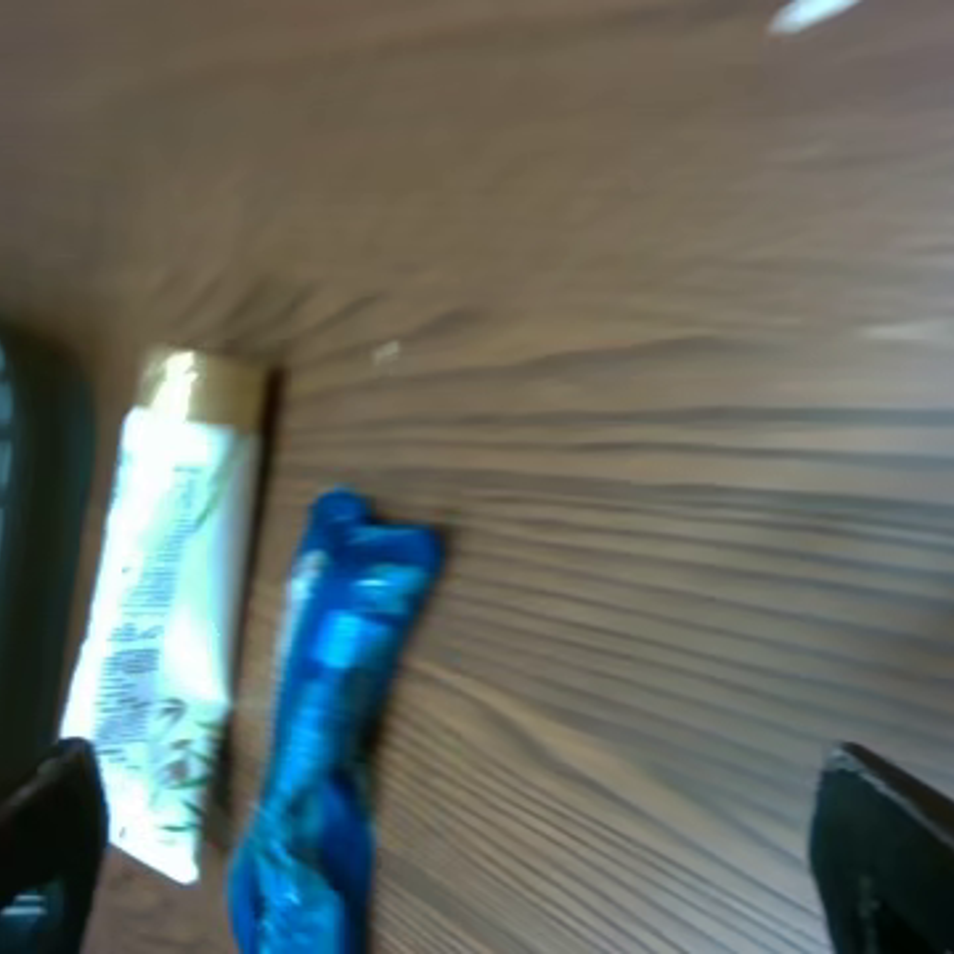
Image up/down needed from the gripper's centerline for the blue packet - Down.
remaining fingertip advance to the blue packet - 13.3 centimetres.
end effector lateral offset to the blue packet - Left by 5.3 centimetres.
